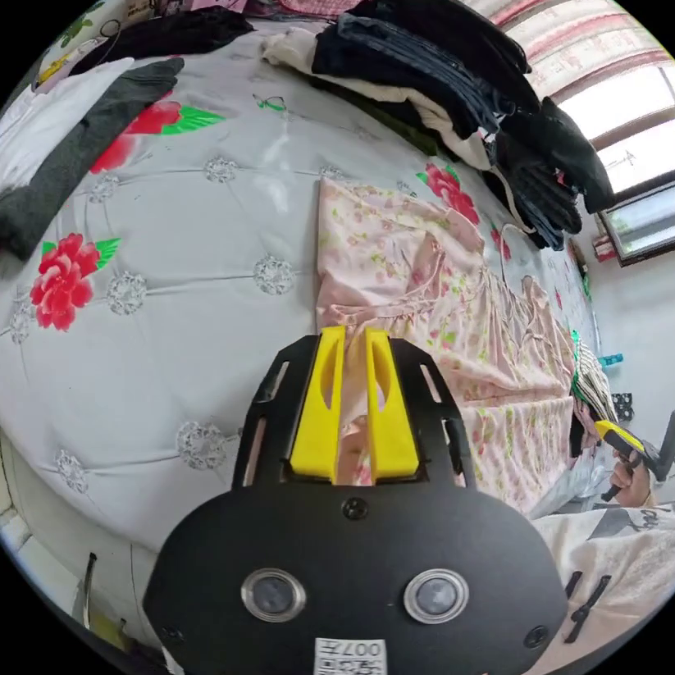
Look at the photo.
Operator: Distance, the surface at (421, 157) to the surface at (385, 146)?
a: 0.049 metres
b: 0.097 metres
Robot: b
Operator: Which is farther from the spot the photo was taken from, the surface at (421, 157) or the surface at (177, 329)?
a: the surface at (177, 329)
b: the surface at (421, 157)
Robot: b
Operator: How far does the camera sit from the surface at (322, 269)?
a: 0.095 metres
b: 0.198 metres
Robot: b
Operator: what's the real distance the surface at (322, 269) to the surface at (484, 432)
a: 0.076 metres
b: 0.550 metres
c: 0.147 metres
d: 0.284 metres
Robot: d
Operator: Measure how far the surface at (272, 343) and the surface at (177, 329) are from each other.
a: 0.075 metres
b: 0.043 metres
c: 0.025 metres
Robot: a
Operator: What's the depth of the surface at (484, 432) in this frame?
a: 0.253 metres
b: 0.363 metres
Robot: a
Operator: The surface at (224, 448): more than 0.1 metres from the lens or not?
a: Yes
b: No
Robot: a
